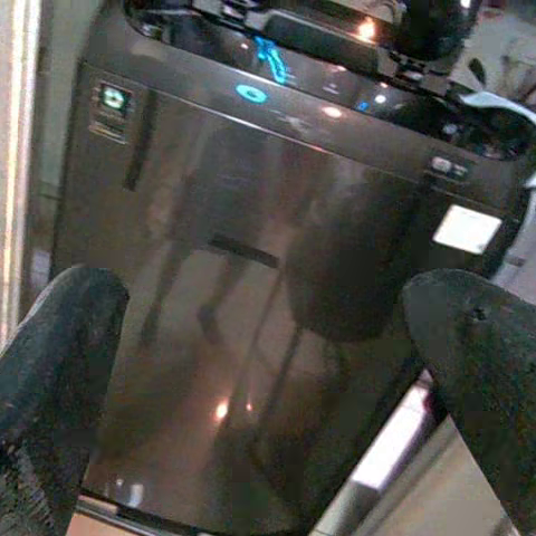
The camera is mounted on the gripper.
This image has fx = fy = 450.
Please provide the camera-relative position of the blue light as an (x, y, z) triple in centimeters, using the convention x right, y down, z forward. (2.1, -17.5, 46.7)
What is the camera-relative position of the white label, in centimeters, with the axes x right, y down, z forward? (26.2, -3.6, 49.4)
